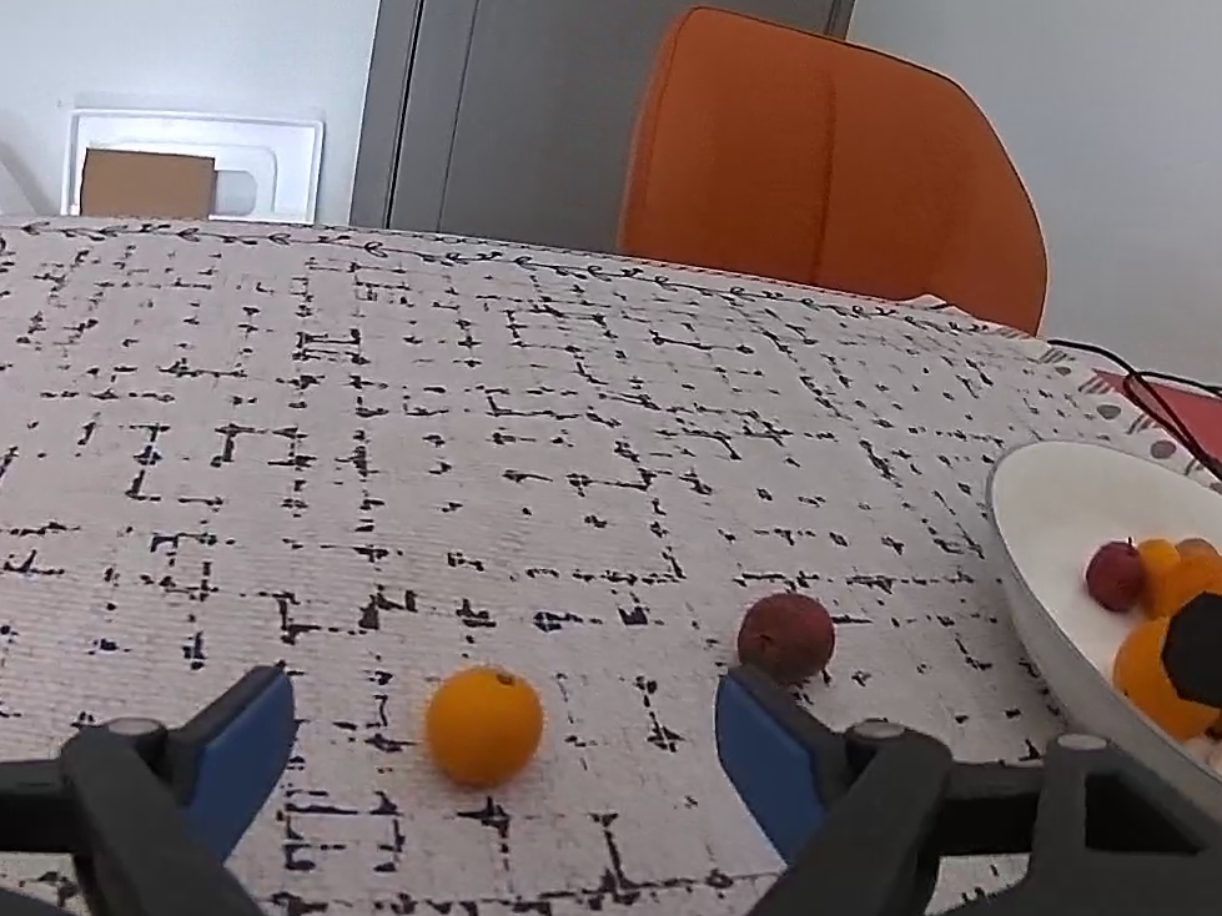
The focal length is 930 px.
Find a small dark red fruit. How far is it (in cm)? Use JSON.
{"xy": [784, 634], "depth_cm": 22.5}
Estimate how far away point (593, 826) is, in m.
0.18
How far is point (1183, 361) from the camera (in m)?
0.90
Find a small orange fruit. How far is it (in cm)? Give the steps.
Pixel: (487, 719)
Edge pixels: (439, 768), (524, 683)
Span in the image = √((524 - 439)² + (768 - 683)²) = 120 px
Actual span ≈ 2.5 cm
Depth = focal length · actual span / span in the image = 930 · 2.5 / 120 = 19.4 cm
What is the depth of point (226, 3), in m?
1.41
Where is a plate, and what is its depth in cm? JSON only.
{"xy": [1062, 499], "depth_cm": 30.1}
